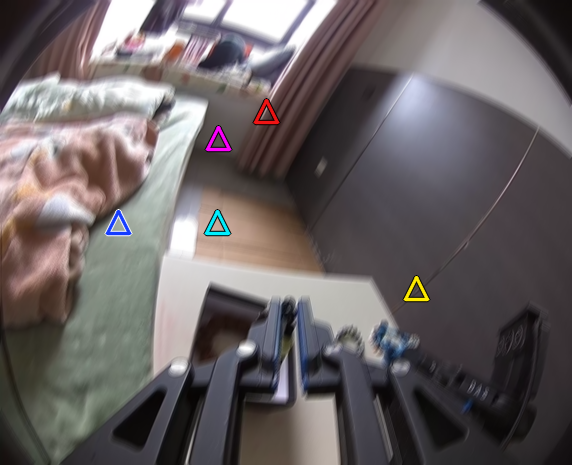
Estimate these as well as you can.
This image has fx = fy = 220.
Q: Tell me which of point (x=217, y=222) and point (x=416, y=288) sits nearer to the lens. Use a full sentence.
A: In this photo, of point (x=217, y=222) and point (x=416, y=288), the one closer to the camera is point (x=416, y=288).
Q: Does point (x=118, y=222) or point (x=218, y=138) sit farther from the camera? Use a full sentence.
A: In terms of distance to the camera, between point (x=118, y=222) and point (x=218, y=138) the larger belongs to point (x=218, y=138).
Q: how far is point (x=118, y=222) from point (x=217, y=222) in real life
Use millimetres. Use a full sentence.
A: The straight-line distance between point (x=217, y=222) and point (x=118, y=222) is 818 millimeters.
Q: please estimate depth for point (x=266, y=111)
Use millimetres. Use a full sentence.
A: Measured from the camera, point (x=266, y=111) is 1256 millimeters away.
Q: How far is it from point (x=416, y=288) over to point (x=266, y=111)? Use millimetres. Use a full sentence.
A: The vector from point (x=416, y=288) to point (x=266, y=111) has a length of 1344 millimeters.
